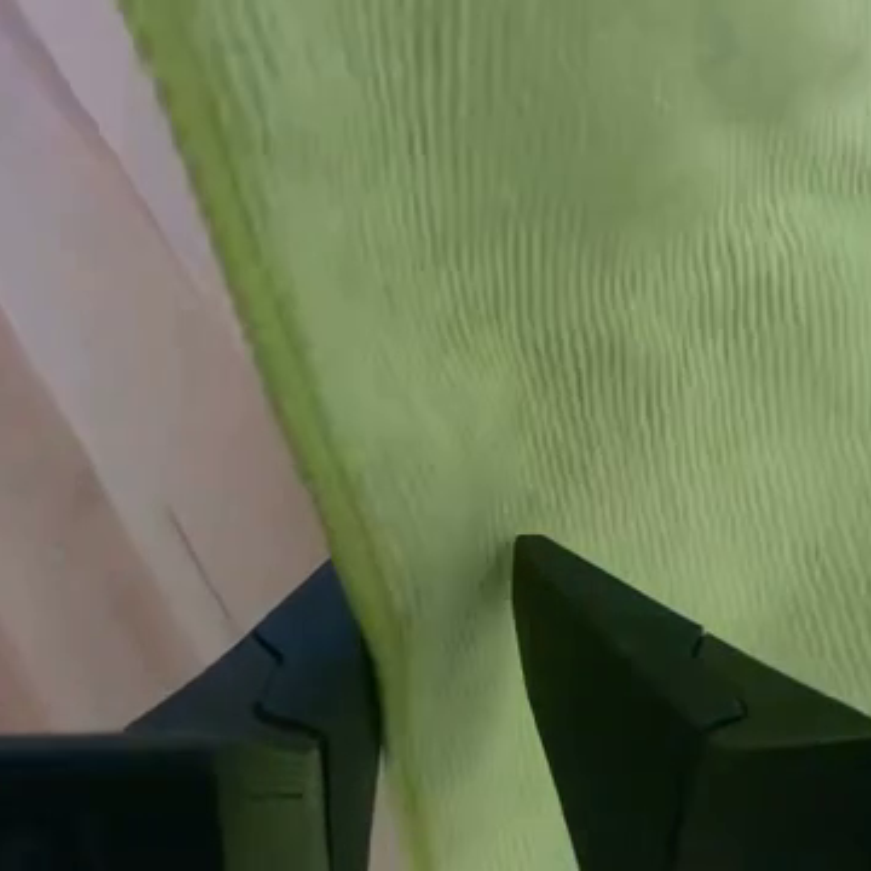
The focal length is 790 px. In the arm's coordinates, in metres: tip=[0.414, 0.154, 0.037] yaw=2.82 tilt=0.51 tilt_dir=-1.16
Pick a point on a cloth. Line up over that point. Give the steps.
Cloth: at (698, 264)
Where the gripper would land: (530, 531)
Error right in the image ≈ 0.030 m
Error up in the image ≈ 0.048 m
Image right, in the arm's axes = (cos(yaw), sin(yaw)) = (cos(2.82), sin(2.82)) = (-0.949, 0.316)
Image up, in the arm's axes = (-sin(yaw), cos(yaw)) = (-0.316, -0.949)
Move = error right × image right + error up × image up = 0.030 × (-0.949, 0.316) + 0.048 × (-0.316, -0.949) = (-0.044, -0.036) m
Goal = tip + move = (0.414, 0.154) + (-0.044, -0.036) = (0.370, 0.118) m
Distance to move = √((-0.044)² + (-0.036)²) = 0.057 m
Already lined up (within 0.02 m)? 0.057 ≥ 0.02, so no
